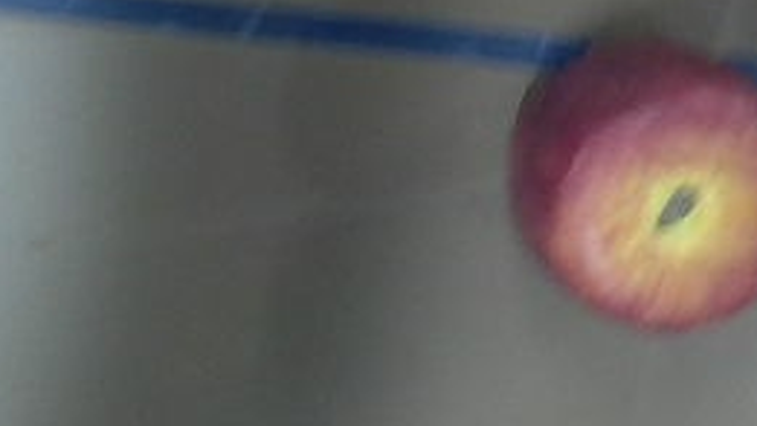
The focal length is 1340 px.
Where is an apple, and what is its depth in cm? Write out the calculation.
Position in the image: (659, 181)
Endpoints: (560, 278), (755, 84)
Size in the image = √((755 - 560)² + (278 - 84)²) = 275 px
Actual size ≈ 7.9 cm
Depth = focal length · actual size / size in the image = 1340 · 7.9 / 275 = 38.5 cm
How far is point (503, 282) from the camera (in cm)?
47.1
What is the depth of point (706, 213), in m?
0.379
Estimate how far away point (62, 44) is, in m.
0.438
